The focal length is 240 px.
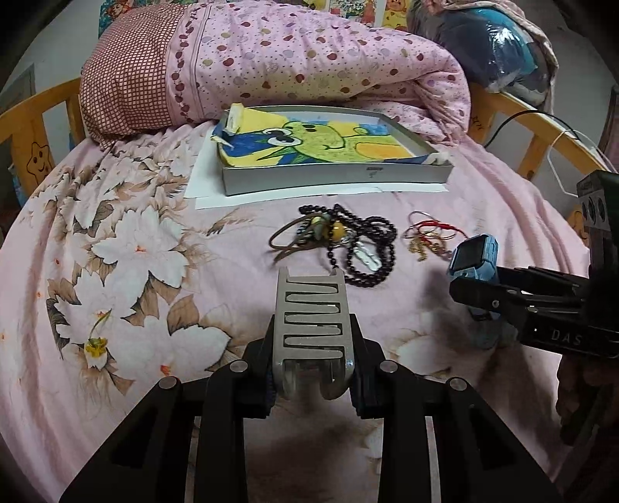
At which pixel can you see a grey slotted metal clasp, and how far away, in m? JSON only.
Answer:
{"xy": [311, 309], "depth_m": 0.094}

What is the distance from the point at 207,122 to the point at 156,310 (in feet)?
1.356

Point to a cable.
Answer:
(548, 156)

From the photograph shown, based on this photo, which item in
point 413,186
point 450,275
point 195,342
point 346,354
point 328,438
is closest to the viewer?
point 346,354

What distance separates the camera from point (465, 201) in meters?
0.300

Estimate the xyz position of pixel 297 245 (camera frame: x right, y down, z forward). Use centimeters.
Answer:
(-1.2, -1.4, 21.0)

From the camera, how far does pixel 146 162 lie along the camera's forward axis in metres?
0.281

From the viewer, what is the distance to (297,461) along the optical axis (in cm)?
9.7

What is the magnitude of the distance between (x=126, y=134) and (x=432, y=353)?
0.630 meters

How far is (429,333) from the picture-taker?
0.164 meters

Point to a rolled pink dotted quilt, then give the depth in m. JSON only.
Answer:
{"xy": [290, 58], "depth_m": 0.310}

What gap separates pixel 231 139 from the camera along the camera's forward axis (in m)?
0.340

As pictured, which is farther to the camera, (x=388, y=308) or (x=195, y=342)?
(x=388, y=308)

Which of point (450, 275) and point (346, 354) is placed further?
point (450, 275)

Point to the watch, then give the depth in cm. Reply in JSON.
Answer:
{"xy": [474, 263], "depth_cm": 14.1}

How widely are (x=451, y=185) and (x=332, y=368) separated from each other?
37.4cm

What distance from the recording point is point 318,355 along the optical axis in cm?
8.1

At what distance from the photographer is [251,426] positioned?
4.25 inches

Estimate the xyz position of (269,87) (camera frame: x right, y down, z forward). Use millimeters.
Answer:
(-79, -327, 356)

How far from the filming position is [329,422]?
0.379 ft

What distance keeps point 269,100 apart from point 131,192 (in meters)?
0.316
